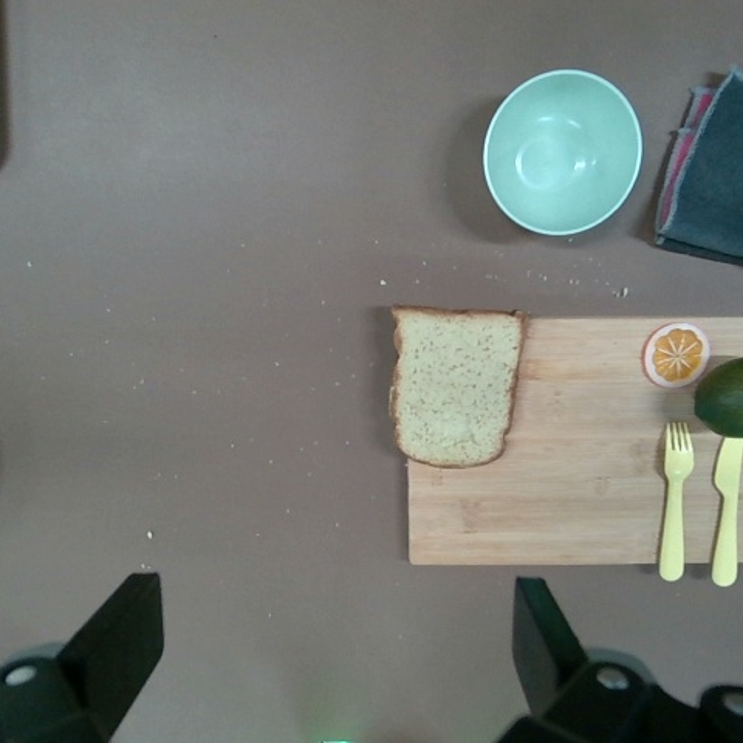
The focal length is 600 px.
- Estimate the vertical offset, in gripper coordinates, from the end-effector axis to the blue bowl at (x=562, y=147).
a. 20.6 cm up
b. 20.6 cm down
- a.
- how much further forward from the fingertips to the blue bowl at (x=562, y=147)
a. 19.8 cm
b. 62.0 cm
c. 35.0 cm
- c.
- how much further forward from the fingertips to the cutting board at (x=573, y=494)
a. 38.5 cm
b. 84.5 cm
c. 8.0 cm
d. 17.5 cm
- a.
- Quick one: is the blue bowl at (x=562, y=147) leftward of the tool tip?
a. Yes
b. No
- b.
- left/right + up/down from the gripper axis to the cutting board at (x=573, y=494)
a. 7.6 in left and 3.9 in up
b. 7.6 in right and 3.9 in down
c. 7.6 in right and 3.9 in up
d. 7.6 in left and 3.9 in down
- b.
